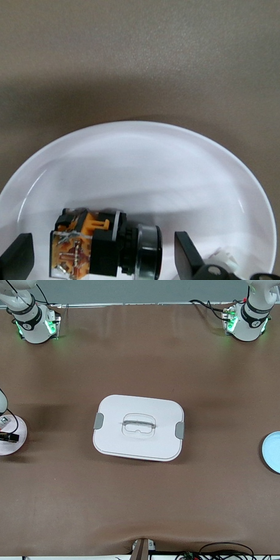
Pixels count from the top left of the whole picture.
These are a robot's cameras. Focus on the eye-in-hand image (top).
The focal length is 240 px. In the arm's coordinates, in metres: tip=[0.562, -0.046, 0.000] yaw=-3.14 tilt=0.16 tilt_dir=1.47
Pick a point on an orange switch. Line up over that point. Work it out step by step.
Orange switch: pixel (96, 248)
Where the gripper would land: (103, 236)
Error right in the image ≈ -0.002 m
Error up in the image ≈ 0.009 m (measured in the arm's xy plane; from this camera angle, the point appears below the landing spot)
Image right, in the arm's axes = (cos(yaw), sin(yaw)) = (cos(-3.14), sin(-3.14)) = (-1.000, -0.002)
Image up, in the arm's axes = (-sin(yaw), cos(yaw)) = (0.002, -1.000)
Move = error right × image right + error up × image up = -0.002 × (-1.000, -0.002) + 0.009 × (0.002, -1.000) = (0.002, -0.009) m
Goal = tip + move = (0.562, -0.046) + (0.002, -0.009) = (0.564, -0.055) m
Distance to move = √(0.002² + (-0.009)²) = 0.009 m
Lined up to begin with (within 0.02 m)? 0.009 < 0.02, so yes
